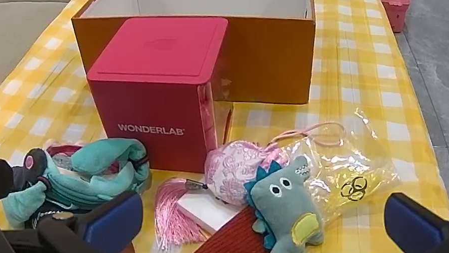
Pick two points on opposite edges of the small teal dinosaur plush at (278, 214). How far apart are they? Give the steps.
Actual size ≈ 5.0 cm
Edge pixels: (256, 220), (314, 205)
Apparent size = √((314 - 256)² + (220 - 205)²) = 60 px
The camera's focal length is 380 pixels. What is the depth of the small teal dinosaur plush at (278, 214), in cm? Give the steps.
Depth = focal length × actual size / apparent size = 380 × 5.0 / 60 = 31.7 cm
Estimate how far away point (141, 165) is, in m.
0.348
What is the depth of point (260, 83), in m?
0.441
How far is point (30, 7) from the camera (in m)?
0.716
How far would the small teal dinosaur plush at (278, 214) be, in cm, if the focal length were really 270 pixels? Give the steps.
Depth = focal length × actual size / apparent size = 270 × 5.0 / 60 = 22.5 cm
